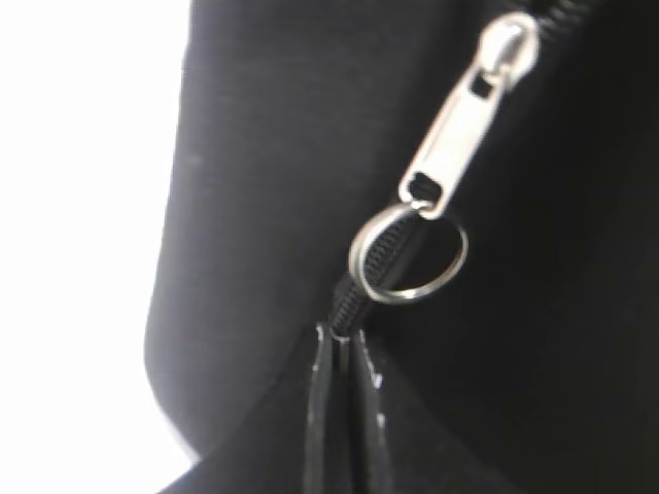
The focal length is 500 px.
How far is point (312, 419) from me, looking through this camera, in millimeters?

80

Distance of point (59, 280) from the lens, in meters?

0.171

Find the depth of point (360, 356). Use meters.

0.101

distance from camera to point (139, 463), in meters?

0.129

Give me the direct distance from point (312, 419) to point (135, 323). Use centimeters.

10.1

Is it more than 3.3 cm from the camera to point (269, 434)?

yes

